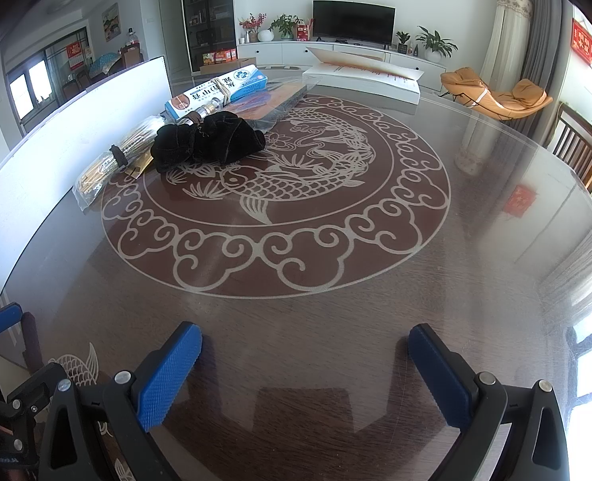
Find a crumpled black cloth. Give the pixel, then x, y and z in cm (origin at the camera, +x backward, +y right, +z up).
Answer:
(208,140), at (-18.6, -7.4, 8.5)

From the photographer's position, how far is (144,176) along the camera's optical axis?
0.204 metres

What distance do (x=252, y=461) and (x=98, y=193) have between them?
0.270 metres

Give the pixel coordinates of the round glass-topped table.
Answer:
[339,299]

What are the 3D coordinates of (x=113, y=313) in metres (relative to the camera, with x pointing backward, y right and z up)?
(-0.116, -0.114, -0.043)

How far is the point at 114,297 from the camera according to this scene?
0.123m

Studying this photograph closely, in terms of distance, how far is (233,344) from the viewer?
108 mm

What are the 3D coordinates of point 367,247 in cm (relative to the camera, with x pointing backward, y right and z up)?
(-14.2, 4.3, -0.4)

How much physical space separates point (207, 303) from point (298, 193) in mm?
98

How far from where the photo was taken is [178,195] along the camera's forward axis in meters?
0.180

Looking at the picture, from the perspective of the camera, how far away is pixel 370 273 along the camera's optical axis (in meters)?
0.131

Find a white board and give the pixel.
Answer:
[72, 124]

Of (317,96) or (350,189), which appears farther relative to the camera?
(317,96)

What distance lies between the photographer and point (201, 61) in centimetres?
252.0

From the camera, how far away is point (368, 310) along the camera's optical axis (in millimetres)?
117

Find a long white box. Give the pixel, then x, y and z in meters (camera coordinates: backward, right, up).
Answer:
[363,76], at (-0.335, 0.111, 0.278)

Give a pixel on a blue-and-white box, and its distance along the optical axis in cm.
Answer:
[216,90], 26.7 cm

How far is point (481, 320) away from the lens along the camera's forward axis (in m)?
0.107

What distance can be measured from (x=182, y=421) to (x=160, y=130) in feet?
0.743

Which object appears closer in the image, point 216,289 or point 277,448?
point 277,448

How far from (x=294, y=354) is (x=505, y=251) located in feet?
0.559

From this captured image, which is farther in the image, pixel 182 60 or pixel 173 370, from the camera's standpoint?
pixel 182 60
